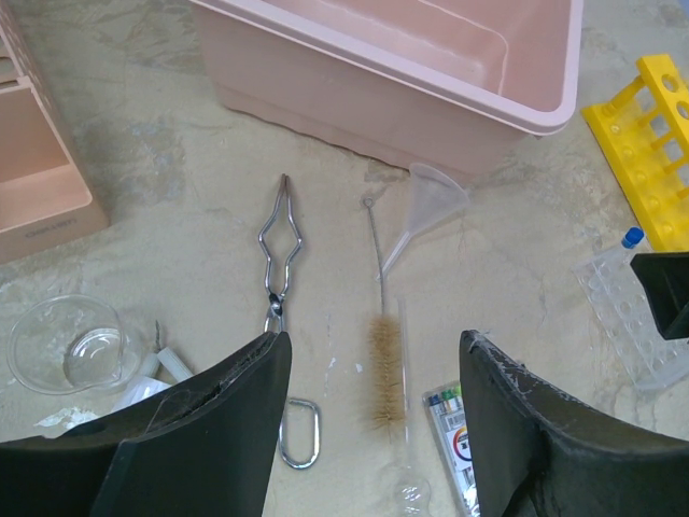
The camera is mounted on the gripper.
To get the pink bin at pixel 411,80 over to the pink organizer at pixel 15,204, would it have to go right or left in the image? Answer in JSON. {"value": "left"}
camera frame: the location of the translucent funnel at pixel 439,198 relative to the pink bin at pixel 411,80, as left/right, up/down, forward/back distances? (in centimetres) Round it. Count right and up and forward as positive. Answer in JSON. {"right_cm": 3, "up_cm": -6, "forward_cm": 14}
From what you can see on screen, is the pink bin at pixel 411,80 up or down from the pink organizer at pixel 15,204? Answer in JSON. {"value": "up"}
